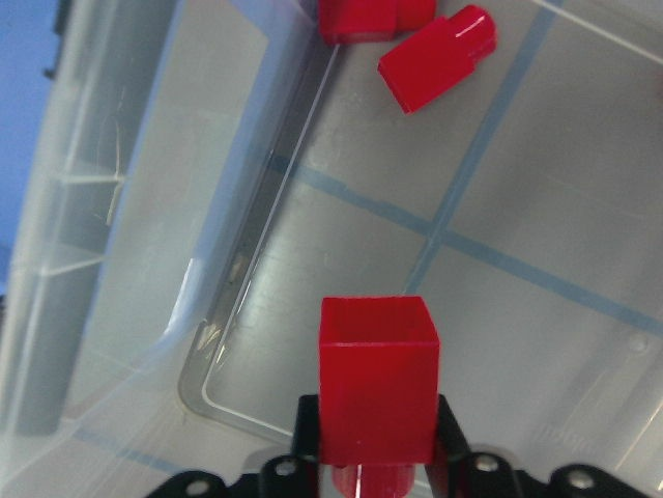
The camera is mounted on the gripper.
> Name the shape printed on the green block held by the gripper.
The held block is red, with no visible print.
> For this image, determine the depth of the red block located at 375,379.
approximately 13 cm
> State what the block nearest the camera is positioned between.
It is between the black fingers of the gripper at the bottom of the photo.
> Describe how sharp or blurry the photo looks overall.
The photo looks somewhat soft and hazy, especially along the bin's left wall.
